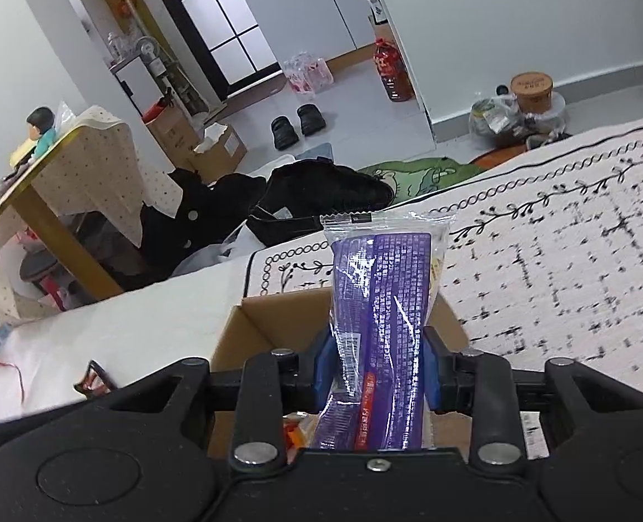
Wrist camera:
> Point [526, 13] — depth?
A) 198 cm
B) 99 cm
C) 140 cm
B)
> please estimate depth for point [547, 238]
A) 32 cm
B) 64 cm
A)
> Find the depth of point [376, 228].
A) 27 cm
B) 47 cm
C) 9 cm
D) 15 cm
D)
> How far into the scene is point [532, 205], counting from the camera?
A) 17 cm
B) 35 cm
B)
> dist point [124, 252] to point [354, 382]?
A) 348 cm
B) 95 cm
C) 147 cm
D) 226 cm
C)
> Can you tell me which is farther away, point [124, 252] or point [512, 47]?
A) point [512, 47]
B) point [124, 252]
B)
> What's the z-distance of point [354, 382] from the camera?
A) 12 cm
B) 27 cm
C) 8 cm
D) 18 cm
A)
